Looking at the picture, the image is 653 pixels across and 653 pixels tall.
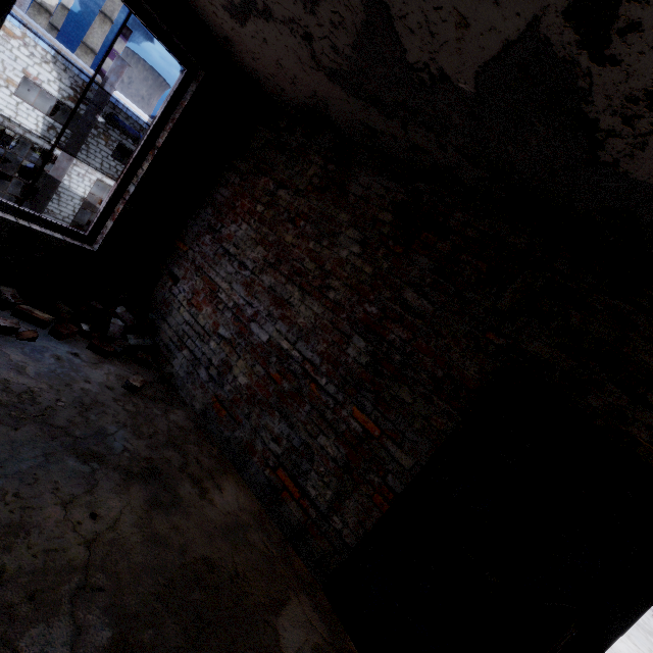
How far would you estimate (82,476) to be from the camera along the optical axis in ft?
6.89

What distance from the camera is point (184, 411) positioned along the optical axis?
335 centimetres

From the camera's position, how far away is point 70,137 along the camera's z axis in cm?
1686

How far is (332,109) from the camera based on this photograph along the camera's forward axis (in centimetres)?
296

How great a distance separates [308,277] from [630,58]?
94.2 inches

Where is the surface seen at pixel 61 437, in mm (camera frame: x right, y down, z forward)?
(-1823, 762, 2248)

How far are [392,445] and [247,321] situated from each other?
1.84 m

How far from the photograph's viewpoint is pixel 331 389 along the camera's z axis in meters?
2.82

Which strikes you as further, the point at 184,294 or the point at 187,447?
the point at 184,294

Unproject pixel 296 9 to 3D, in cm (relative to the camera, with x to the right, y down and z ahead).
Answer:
(-19, -202, 208)

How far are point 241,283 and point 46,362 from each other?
5.90 feet

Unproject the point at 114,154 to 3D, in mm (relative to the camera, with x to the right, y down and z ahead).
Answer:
(-22006, -17870, 33938)

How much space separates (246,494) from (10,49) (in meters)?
22.5

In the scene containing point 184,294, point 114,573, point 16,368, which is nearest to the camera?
point 114,573

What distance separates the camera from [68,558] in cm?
169

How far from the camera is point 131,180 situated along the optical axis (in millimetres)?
3520

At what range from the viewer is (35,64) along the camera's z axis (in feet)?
50.3

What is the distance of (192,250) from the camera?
13.0 feet

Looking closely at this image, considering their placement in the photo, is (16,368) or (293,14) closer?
(293,14)

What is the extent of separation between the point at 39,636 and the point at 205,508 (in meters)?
1.14

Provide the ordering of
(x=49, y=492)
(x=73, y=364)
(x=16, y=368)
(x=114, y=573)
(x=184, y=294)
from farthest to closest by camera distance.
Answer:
(x=184, y=294) → (x=73, y=364) → (x=16, y=368) → (x=49, y=492) → (x=114, y=573)

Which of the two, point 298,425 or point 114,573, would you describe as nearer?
point 114,573

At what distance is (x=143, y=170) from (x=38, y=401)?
2464 millimetres
